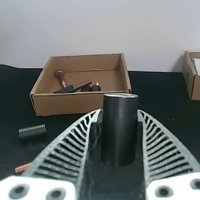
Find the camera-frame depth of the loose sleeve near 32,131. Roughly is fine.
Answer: 0.32 m
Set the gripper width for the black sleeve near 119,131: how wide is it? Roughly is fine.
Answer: 0.02 m
